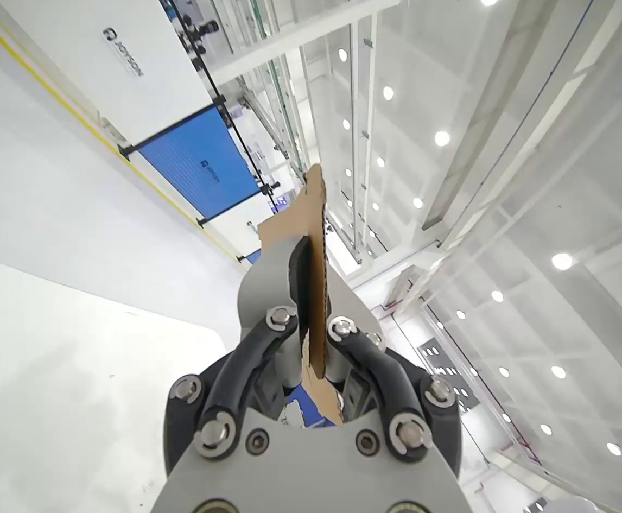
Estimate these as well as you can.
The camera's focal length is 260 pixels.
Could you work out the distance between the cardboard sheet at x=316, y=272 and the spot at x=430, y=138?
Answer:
6.67 metres
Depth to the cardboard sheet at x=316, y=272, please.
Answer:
0.11 metres
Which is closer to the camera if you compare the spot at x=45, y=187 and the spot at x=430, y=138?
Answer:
the spot at x=45, y=187
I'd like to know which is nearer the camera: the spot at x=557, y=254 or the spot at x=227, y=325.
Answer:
the spot at x=227, y=325
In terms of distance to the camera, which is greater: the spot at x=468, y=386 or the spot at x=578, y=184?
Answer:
the spot at x=468, y=386
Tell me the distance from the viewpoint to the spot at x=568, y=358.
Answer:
4.86 metres
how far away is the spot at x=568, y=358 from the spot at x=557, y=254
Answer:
2.13 metres
